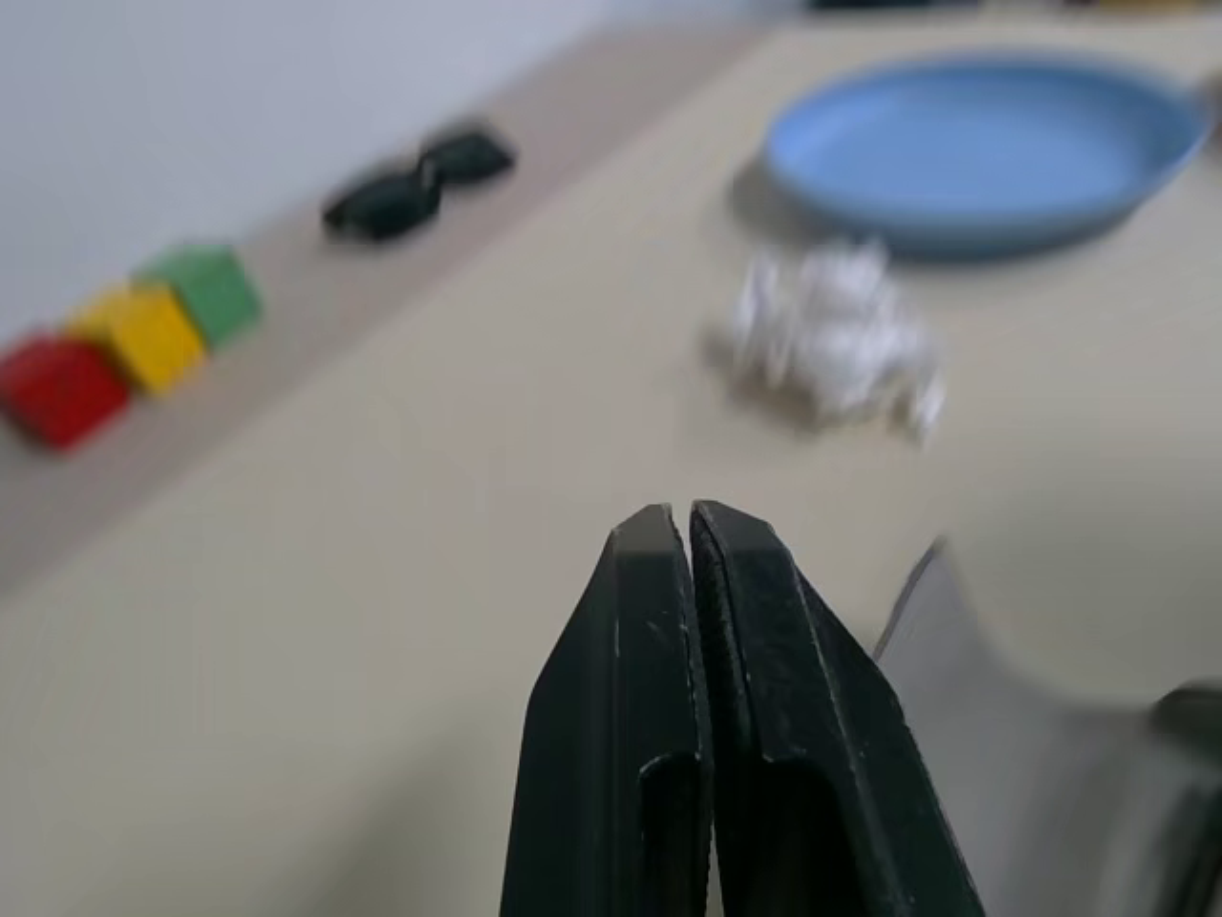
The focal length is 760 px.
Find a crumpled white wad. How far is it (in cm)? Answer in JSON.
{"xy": [835, 342], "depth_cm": 24.3}
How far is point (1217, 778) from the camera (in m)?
0.154
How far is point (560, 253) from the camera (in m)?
0.392
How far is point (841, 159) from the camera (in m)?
0.391
